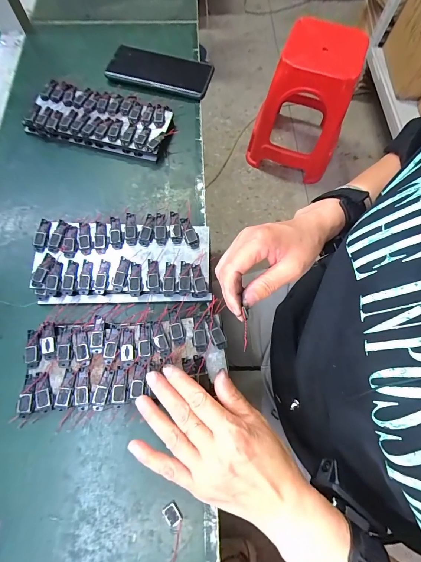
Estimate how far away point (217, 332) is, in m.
0.295
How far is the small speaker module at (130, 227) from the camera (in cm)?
33.1
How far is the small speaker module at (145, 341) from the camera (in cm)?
29.2
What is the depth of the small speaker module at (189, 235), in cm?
33.3
